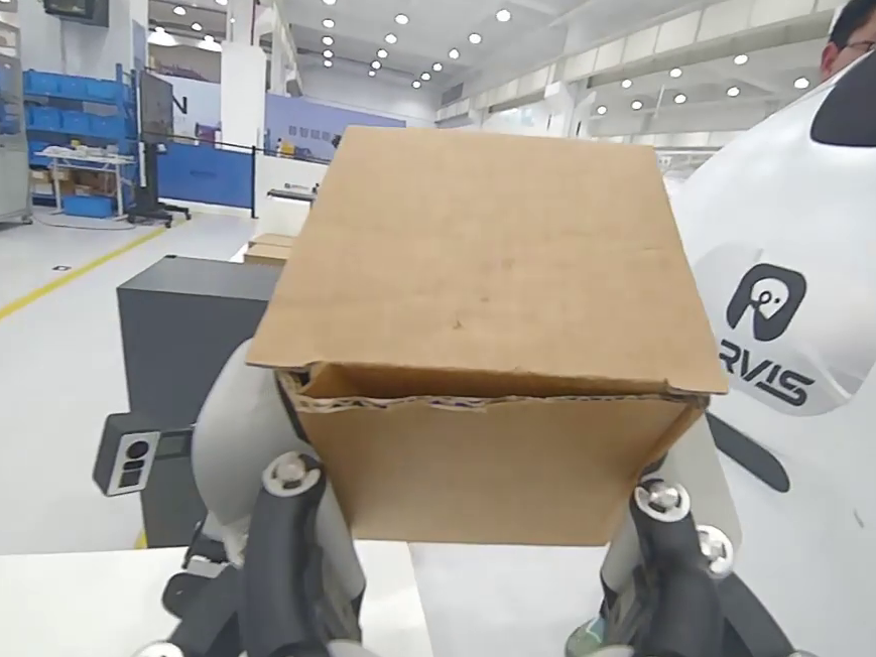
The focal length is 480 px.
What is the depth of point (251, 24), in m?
6.499
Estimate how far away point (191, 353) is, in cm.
111.5
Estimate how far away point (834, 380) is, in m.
0.180
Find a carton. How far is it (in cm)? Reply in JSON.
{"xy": [486, 309], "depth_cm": 8.8}
